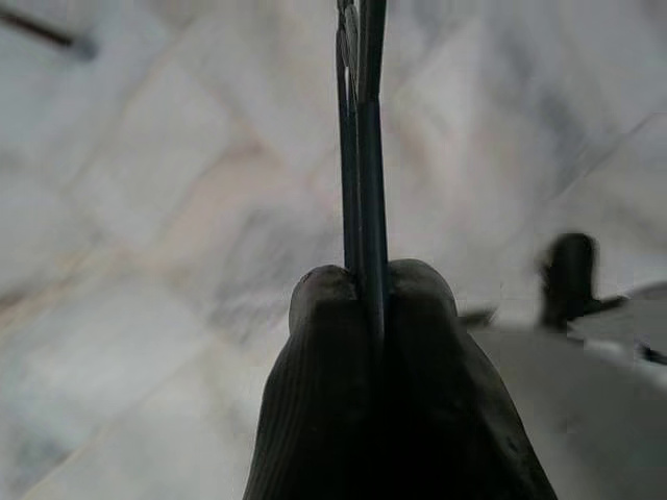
**Question:** What is the depth value of the surface at (144, 74)? Tell me briefly.
**Answer:** The z-distance from the camera to the surface at (144, 74) is 62.4 cm.

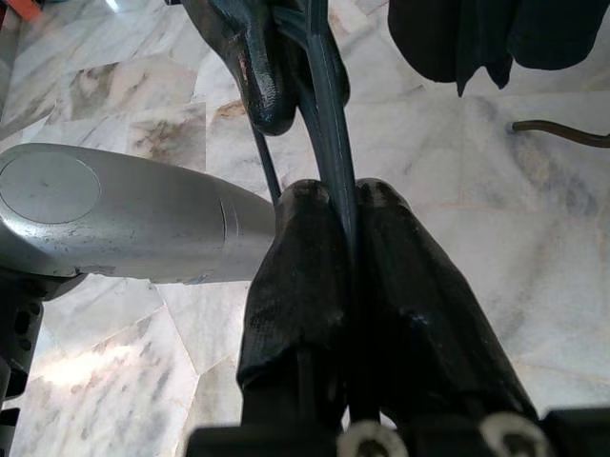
**Question:** What is the depth value of the surface at (228, 162)? Tell me briefly.
**Answer:** The z-distance from the camera to the surface at (228, 162) is 108.7 cm.

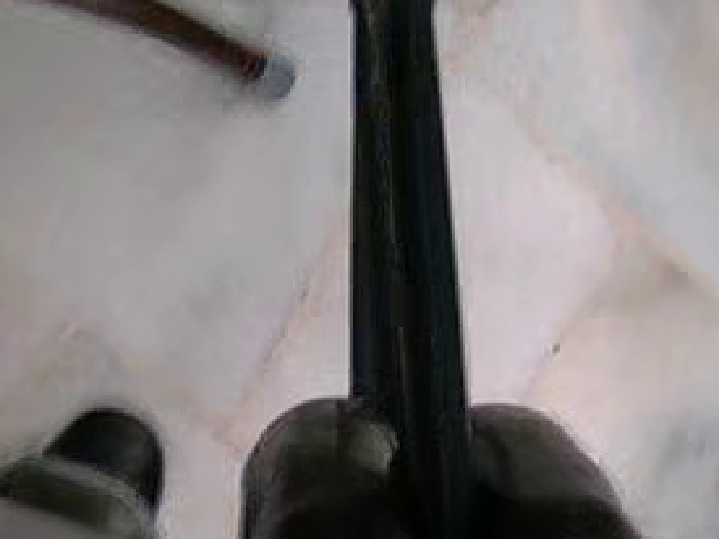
**Question:** What is the depth value of the surface at (495, 45)? Tell me briefly.
**Answer:** The z-distance from the camera to the surface at (495, 45) is 65.0 cm.

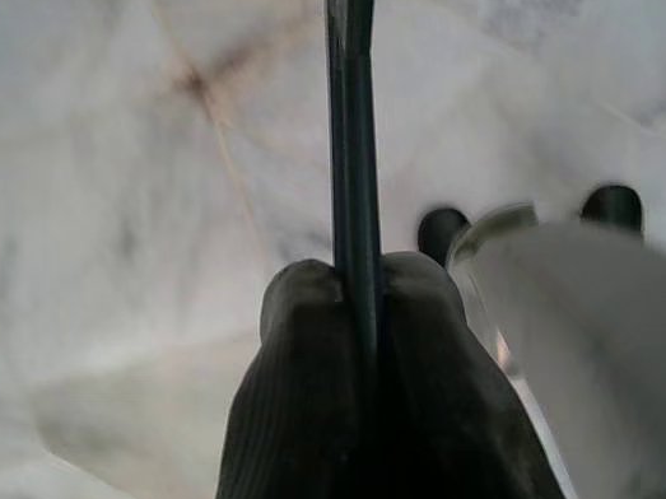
**Question:** What is the depth value of the surface at (413, 169)? Tell me briefly.
**Answer:** The z-distance from the camera to the surface at (413, 169) is 62.5 cm.

